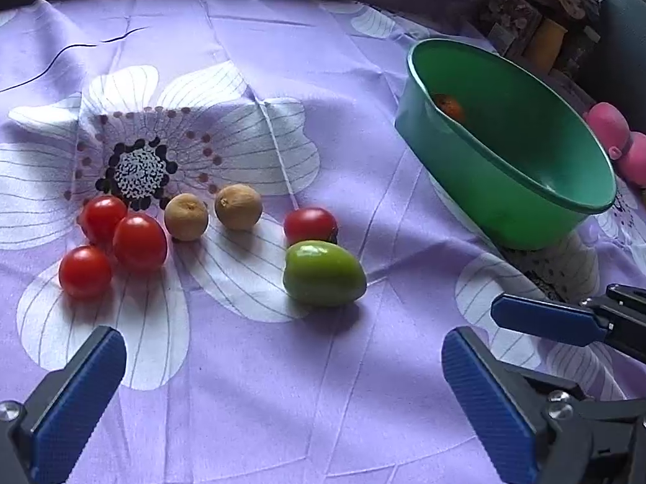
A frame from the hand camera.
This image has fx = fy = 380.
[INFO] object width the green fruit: 1.7 in
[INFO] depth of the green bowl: 7.4 in
